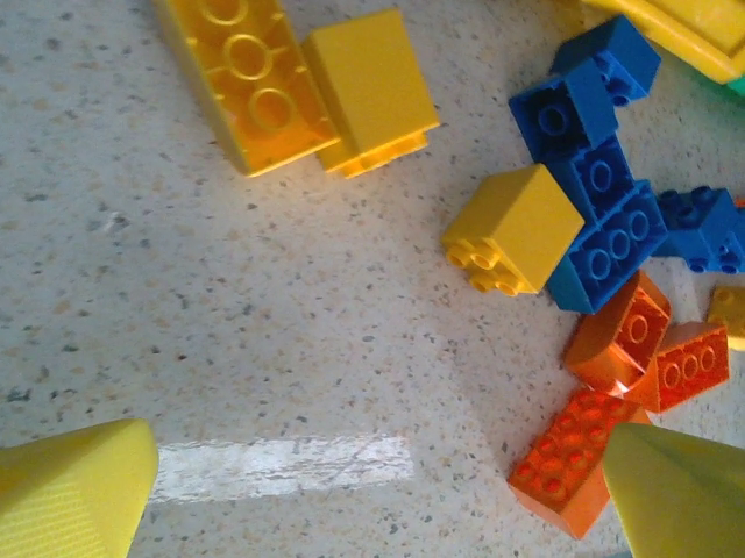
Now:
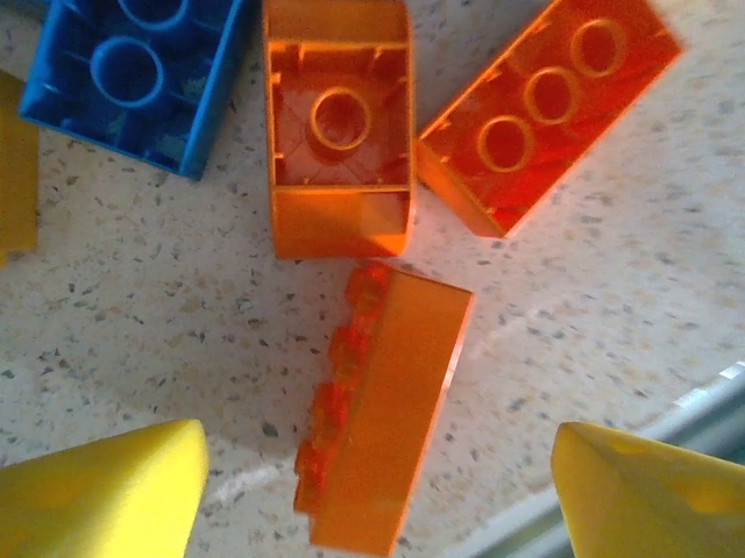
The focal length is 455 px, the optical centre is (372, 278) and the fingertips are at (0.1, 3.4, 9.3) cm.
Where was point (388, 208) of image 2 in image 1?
[637, 375]
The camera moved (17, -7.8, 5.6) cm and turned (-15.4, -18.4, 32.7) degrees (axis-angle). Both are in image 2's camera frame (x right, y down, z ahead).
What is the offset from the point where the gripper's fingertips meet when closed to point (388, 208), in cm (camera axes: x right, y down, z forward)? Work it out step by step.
Same point in image 1: (637, 375)
Lens distortion: small
Corrected for the turn = (637, 375) rotated by (15.4, 18.4, -32.7) degrees = (870, 4)
Disparity in x = 870 - 388 = 482 px
Pixels from centre = 870 - 372 = 498 px
Depth = (focal length * move right - pixels from centre * move ahead) / disparity = (455 * 17 - 498 * 5.6) / 482 = (7735 - 2788.8) / 482 = 4946.2 / 482 = 10.3 cm
Right of the camera = (x - centre x) * depth / focal length = (388 - 372) * 10.3 / 455 = 0.4 cm
Down from the camera = (y - centre y) * depth / focal length = (208 - 278) * 10.3 / 455 = -1.6 cm
Offset = (right, down, depth) - fingertips = (0.4, -1.6, 10.3) - (0.1, 3.4, 9.3) = (0.3, -5.0, 1.0) cm
Between the fingers? no
